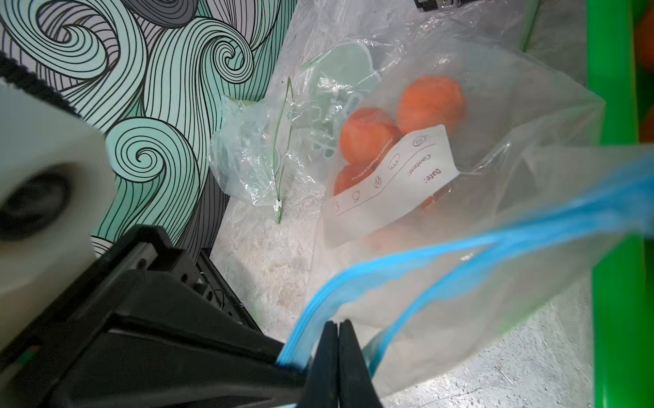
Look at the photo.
With respect to the fingers, the green zip at <280, 148> is located on the left.
The range from the camera to the green zip at <280, 148> is 47.7 cm.
